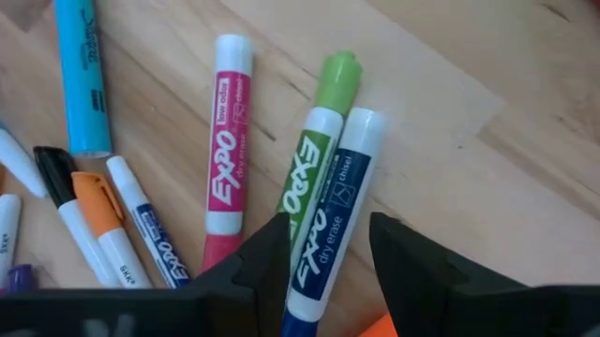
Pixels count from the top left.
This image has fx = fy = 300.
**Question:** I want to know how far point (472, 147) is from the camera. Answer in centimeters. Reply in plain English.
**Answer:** Depth: 13.6 cm.

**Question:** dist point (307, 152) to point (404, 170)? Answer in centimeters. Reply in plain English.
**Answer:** Looks like 4.6 cm.

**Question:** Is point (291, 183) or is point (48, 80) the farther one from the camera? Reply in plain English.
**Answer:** Point (48, 80), by depth.

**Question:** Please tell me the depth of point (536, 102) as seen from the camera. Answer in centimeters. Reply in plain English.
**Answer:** About 13.3 cm.

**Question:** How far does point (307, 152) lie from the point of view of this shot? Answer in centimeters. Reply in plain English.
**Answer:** Close to 13.0 cm.

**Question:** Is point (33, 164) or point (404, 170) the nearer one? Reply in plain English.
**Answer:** Point (404, 170) is nearer the lens.

